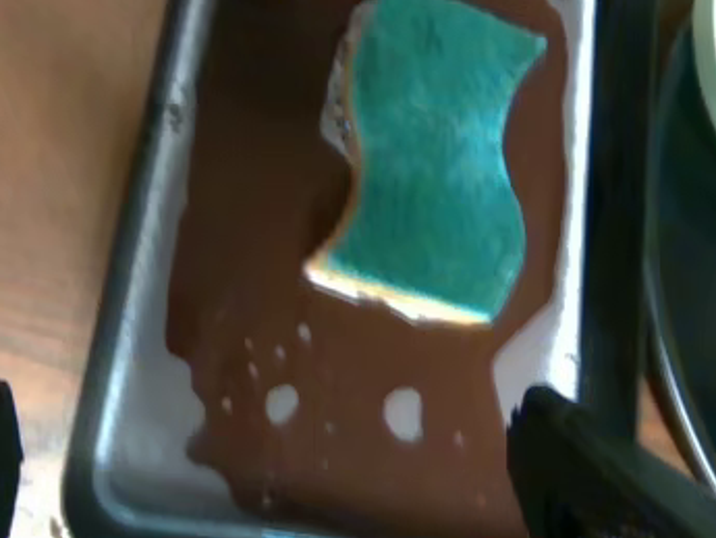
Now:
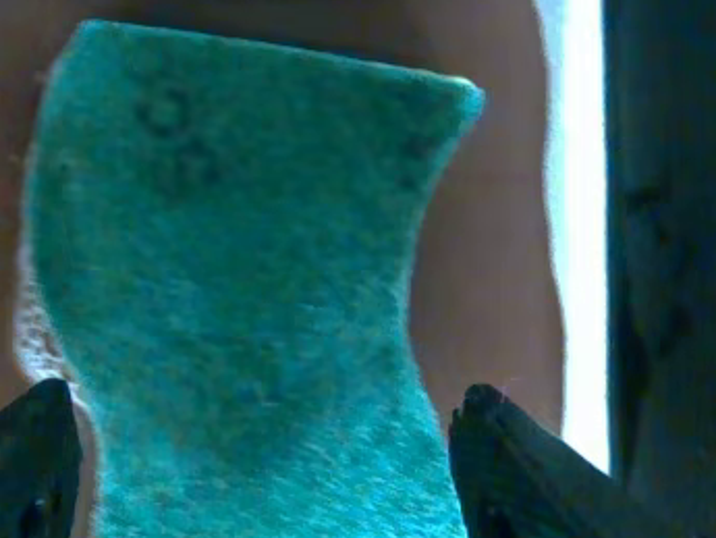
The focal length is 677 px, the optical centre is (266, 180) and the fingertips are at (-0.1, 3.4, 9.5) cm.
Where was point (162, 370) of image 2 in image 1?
[406, 124]
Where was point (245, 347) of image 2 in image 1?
[442, 118]
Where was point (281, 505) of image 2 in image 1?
[449, 189]
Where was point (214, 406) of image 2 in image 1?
[427, 141]
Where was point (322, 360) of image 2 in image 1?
[469, 135]
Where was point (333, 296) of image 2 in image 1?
[477, 110]
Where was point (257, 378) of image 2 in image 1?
[445, 132]
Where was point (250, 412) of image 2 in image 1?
[441, 146]
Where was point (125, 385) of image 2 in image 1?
[387, 130]
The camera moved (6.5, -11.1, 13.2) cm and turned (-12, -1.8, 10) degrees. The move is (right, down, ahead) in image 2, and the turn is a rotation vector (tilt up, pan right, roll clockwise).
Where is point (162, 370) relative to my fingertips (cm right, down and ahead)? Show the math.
Same point in image 1: (406, 124)
Lens distortion: small
Without the rotation = (406, 124) rotated by (12, 1.8, -10) degrees = (410, -51)
Disparity in y = -51 - 370 = -421 px
Pixels from centre = -51 - 180 = -231 px
Depth = (focal length * move down - pixels from centre * move ahead) / disparity = (677 * (-11.1) - (-231) * 13.2) / (-421) = (-7514.7 - (-3049.2)) / (-421) = -4465.5 / (-421) = 10.6 cm
Right of the camera = (x - centre x) * depth / focal length = (162 - 266) * 10.6 / 677 = -1.6 cm
Down from the camera = (y - centre y) * depth / focal length = (370 - 180) * 10.6 / 677 = 3.0 cm
Offset = (right, down, depth) - fingertips = (-1.6, 3.0, 10.6) - (-0.1, 3.4, 9.5) = (-1.5, -0.4, 1.1) cm
If I closed now, would that point be between the fingertips? maybe
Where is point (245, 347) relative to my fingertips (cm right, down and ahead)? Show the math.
Same point in image 1: (442, 118)
Lens distortion: small
Without the rotation = (442, 118) rotated by (12, 1.8, -10) degrees = (447, -64)
Disparity in y = -64 - 347 = -411 px
Pixels from centre = -64 - 180 = -244 px
Depth = (focal length * move down - pixels from centre * move ahead) / disparity = (677 * (-11.1) - (-244) * 13.2) / (-411) = (-7514.7 - (-3220.8)) / (-411) = -4293.9 / (-411) = 10.4 cm
Right of the camera = (x - centre x) * depth / focal length = (245 - 266) * 10.4 / 677 = -0.3 cm
Down from the camera = (y - centre y) * depth / focal length = (347 - 180) * 10.4 / 677 = 2.6 cm
Offset = (right, down, depth) - fingertips = (-0.3, 2.6, 10.4) - (-0.1, 3.4, 9.5) = (-0.2, -0.8, 0.9) cm
If I closed now, would that point be between the fingertips? maybe
